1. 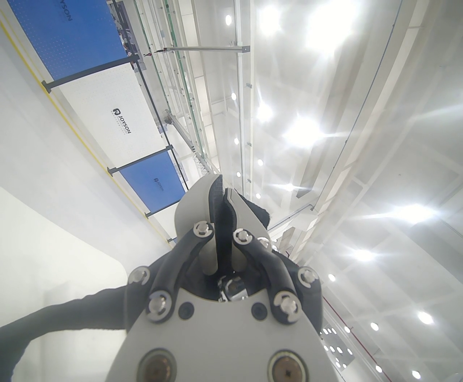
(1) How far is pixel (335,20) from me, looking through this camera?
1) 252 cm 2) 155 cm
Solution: 1
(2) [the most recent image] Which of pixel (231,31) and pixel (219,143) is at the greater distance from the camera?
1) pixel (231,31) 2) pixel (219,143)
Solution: 2
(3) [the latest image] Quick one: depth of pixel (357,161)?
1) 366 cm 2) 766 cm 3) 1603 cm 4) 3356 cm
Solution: 1
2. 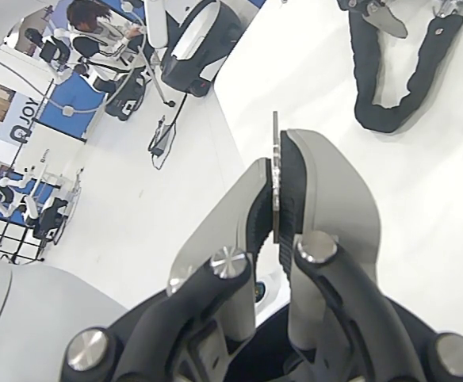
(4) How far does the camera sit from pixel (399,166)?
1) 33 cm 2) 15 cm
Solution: 1
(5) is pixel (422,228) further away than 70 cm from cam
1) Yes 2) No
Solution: 2
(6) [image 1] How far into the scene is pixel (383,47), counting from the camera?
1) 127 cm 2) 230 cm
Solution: 2
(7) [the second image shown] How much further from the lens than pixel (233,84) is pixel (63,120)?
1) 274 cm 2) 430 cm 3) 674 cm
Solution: 2
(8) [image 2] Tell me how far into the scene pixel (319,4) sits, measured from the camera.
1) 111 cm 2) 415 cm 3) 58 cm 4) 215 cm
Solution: 3
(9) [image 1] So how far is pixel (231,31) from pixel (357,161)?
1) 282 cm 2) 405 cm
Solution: 2
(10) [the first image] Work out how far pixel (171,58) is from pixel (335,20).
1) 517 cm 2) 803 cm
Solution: 1
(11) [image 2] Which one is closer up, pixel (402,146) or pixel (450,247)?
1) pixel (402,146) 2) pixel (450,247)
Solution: 2
